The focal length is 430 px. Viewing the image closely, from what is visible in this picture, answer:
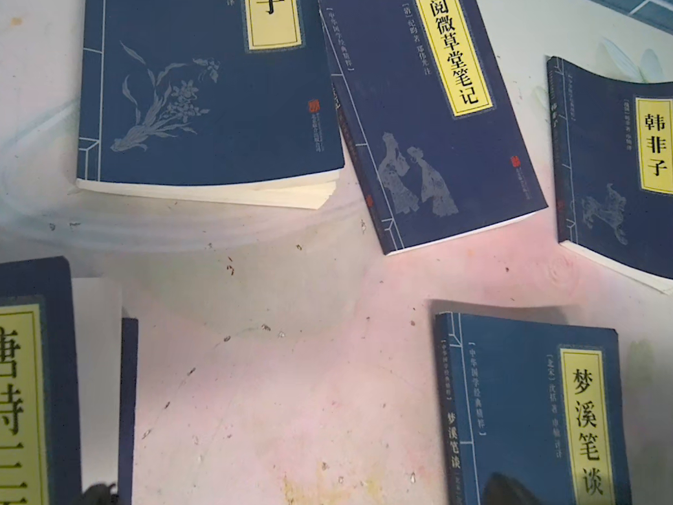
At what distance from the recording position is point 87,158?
0.635 feet

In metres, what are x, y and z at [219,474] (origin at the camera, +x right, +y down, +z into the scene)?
(-0.053, 0.092, 0.193)

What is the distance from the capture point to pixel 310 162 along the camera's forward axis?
0.22 meters

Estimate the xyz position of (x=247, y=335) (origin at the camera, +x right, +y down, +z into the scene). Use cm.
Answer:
(-4.6, 3.9, 21.7)

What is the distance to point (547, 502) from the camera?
0.26 m

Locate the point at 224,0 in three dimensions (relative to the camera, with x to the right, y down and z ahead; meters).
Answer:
(-0.066, -0.136, 0.243)

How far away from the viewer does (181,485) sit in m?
0.18

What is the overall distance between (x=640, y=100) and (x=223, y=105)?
1.298 ft

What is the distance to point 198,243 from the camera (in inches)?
8.56

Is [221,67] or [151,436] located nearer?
[151,436]

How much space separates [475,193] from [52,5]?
0.887 feet

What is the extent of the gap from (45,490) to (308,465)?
0.12 metres

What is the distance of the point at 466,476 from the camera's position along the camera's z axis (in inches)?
9.50

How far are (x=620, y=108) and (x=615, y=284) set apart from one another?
6.32 inches

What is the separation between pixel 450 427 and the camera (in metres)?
0.25

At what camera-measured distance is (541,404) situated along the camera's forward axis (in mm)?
275

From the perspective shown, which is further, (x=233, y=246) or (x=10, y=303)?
(x=233, y=246)

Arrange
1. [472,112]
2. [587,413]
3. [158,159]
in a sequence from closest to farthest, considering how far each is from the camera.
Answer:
[158,159]
[587,413]
[472,112]

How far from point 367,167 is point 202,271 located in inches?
4.70

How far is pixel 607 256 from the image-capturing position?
0.36 meters

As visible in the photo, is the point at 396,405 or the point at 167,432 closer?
the point at 167,432

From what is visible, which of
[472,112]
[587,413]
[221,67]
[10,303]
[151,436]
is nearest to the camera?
[10,303]

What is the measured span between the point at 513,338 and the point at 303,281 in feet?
0.46
